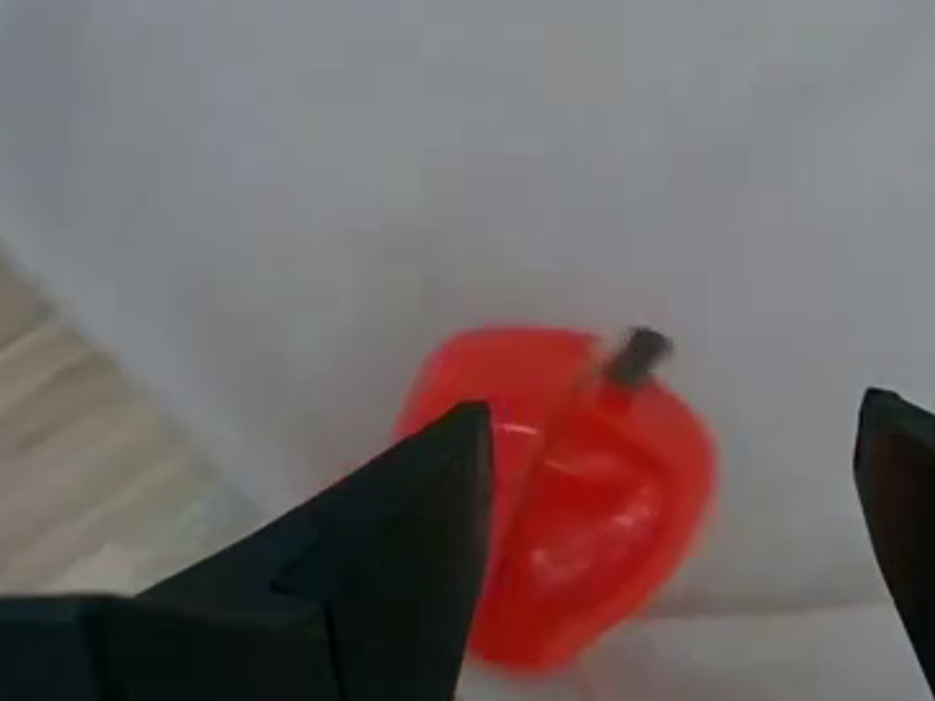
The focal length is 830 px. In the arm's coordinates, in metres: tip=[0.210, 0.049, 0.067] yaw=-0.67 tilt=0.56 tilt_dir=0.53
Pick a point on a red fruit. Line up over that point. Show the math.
Red fruit: at (563, 491)
Going straight down, the gripper lands at: (605, 431)
Gap right in the picture ≈ -0.008 m
Gap up in the picture ≈ -0.010 m
Picture right, in the arm's axes = (cos(yaw), sin(yaw)) = (cos(-0.67), sin(-0.67)) = (0.784, -0.621)
Picture up, in the arm's axes = (-sin(yaw), cos(yaw)) = (0.621, 0.784)
Move = gap right × picture right + gap up × picture up = -0.008 × (0.784, -0.621) + (-0.010) × (0.621, 0.784) = (-0.012, -0.003) m
Goal = tip + move = (0.210, 0.049) + (-0.012, -0.003) = (0.198, 0.046) m
Distance to move = √((-0.012)² + (-0.003)²) = 0.012 m
Already lined up (within 0.02 m)? 0.012 < 0.02, so yes
